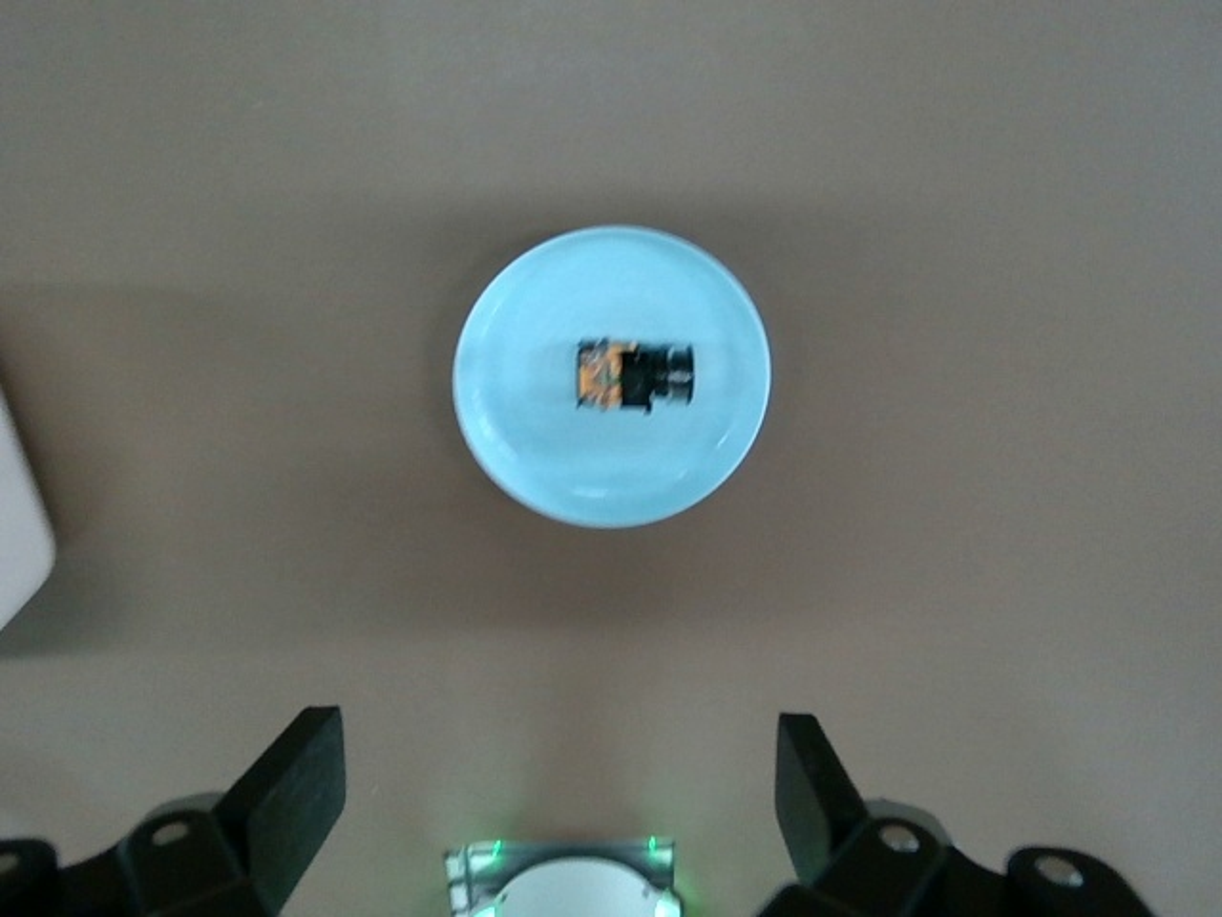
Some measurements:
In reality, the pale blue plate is 19 centimetres wide.
